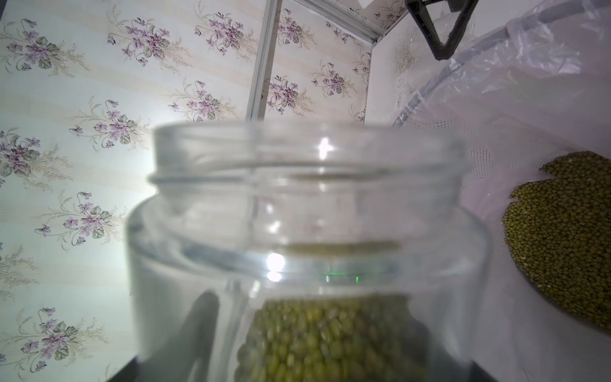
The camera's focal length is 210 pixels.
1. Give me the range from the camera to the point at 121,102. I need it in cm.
About 54.0cm
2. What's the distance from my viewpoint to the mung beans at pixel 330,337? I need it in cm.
About 17.9cm
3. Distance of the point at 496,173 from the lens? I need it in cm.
About 27.4cm
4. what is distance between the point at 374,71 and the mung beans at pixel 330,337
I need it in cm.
About 79.8cm
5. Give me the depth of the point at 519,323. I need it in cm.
About 20.2cm
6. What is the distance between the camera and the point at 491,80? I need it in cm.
About 15.8cm
